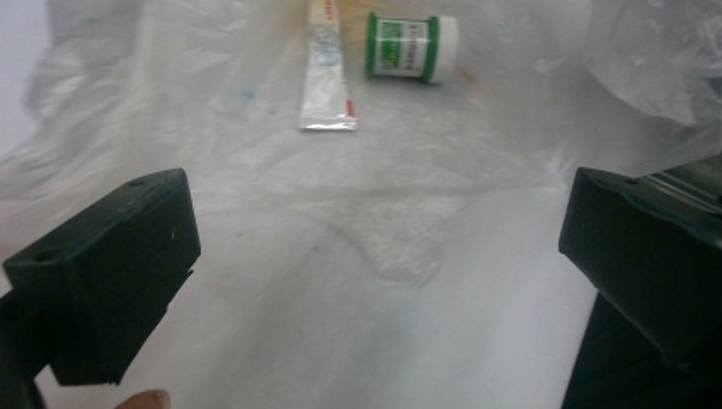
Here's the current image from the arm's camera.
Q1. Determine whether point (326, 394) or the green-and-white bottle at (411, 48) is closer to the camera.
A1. Point (326, 394), by the look of it.

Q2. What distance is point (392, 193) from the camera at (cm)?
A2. About 20.2 centimetres from the camera.

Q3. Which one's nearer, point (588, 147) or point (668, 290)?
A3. Point (668, 290).

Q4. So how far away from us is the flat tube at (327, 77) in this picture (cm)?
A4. That's 24.0 centimetres.

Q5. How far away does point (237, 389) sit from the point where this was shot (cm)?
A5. The depth is 14.8 centimetres.

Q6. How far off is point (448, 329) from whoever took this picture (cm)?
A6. Approximately 16.6 centimetres.

